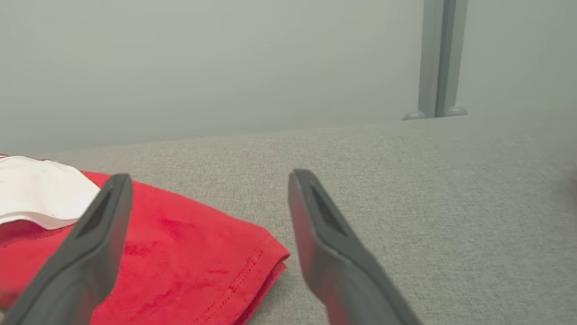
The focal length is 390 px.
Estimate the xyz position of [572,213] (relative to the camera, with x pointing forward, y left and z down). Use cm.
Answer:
(30.3, -18.8, 3.4)

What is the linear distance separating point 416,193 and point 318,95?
1.445 feet

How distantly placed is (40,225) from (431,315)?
26.2 centimetres

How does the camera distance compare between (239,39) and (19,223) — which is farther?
(239,39)

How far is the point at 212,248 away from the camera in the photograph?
0.809ft

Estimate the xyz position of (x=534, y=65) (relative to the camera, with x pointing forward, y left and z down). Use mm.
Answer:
(717, -396, -160)

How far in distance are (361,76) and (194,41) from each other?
306mm

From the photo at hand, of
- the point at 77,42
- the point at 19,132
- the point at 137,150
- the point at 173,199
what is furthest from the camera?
the point at 19,132

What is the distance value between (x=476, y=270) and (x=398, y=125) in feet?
0.752

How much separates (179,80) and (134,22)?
13.4 centimetres

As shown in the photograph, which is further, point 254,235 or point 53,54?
point 53,54

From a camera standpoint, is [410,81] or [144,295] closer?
[144,295]

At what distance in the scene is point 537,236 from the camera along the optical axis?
0.284 metres

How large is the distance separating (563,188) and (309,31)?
46.1cm

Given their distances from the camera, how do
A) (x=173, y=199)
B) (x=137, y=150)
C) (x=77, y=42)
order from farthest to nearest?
(x=77, y=42)
(x=137, y=150)
(x=173, y=199)

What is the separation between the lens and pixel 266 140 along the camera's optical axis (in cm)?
45.0

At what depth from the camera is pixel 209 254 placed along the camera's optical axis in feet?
0.797

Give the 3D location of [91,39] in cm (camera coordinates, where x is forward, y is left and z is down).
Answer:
(68.0, 37.2, -23.7)

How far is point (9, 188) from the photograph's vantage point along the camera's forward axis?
0.841ft

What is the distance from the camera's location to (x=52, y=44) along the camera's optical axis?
684 millimetres

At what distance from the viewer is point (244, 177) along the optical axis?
36.6cm

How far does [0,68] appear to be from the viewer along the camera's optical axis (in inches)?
27.90

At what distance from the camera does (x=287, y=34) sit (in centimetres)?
68.4
